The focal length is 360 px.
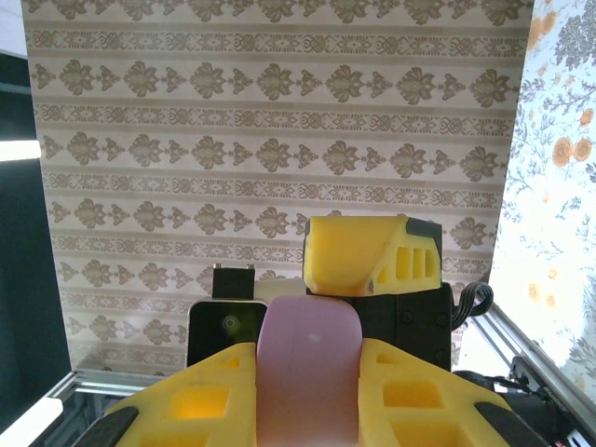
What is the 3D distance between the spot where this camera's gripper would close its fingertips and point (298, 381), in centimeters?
1.2

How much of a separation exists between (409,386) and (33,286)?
3639 millimetres

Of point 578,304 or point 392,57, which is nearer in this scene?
point 578,304

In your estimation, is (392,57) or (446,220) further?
(446,220)

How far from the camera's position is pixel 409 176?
730mm

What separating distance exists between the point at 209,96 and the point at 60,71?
1.030 ft

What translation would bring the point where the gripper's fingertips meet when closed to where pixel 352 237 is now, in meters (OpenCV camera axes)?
(0.015, -0.031, 0.019)

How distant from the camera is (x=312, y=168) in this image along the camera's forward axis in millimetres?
744

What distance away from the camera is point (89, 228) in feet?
2.662

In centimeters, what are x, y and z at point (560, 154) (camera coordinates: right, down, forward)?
(35.1, -9.3, 48.6)

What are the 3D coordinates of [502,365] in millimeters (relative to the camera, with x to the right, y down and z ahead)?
(344, 243, 613)

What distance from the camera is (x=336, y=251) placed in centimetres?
11.1

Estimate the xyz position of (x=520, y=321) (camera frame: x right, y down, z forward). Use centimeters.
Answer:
(34.3, 15.4, 56.3)

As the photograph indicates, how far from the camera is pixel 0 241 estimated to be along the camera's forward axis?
2.843 metres

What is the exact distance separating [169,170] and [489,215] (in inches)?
26.23

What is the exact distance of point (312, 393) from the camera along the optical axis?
8.1 centimetres

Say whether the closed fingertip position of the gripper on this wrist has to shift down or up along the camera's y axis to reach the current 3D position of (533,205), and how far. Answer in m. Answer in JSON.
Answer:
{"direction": "up", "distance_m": 0.063}

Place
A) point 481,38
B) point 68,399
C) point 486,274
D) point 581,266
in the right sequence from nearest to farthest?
point 581,266 < point 481,38 < point 486,274 < point 68,399

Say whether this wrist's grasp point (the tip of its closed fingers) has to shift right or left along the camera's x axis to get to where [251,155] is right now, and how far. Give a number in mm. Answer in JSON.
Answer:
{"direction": "left", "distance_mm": 101}

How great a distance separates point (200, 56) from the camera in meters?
0.710

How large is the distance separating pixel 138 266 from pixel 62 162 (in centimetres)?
27.6

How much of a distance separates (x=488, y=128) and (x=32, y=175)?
311.8cm

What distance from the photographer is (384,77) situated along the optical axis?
2.270 ft

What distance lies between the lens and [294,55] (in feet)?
2.286

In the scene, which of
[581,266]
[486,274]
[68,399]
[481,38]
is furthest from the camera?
[68,399]

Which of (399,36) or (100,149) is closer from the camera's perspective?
(399,36)

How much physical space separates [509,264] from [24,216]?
10.850 ft
